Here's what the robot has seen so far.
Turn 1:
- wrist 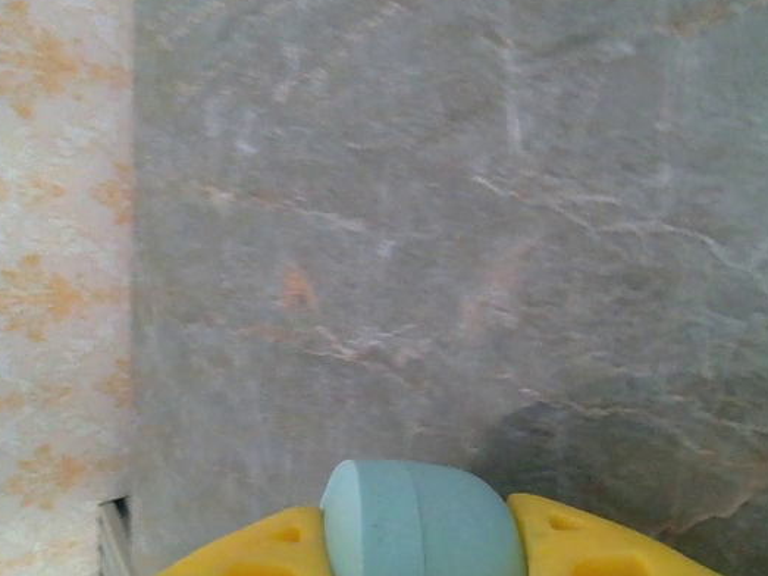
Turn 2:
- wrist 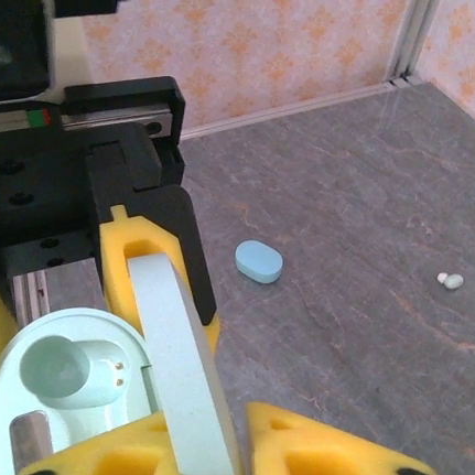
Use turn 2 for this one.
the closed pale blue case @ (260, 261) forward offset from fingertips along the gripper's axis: 38.9cm
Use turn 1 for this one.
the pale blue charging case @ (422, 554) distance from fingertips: 2.7cm
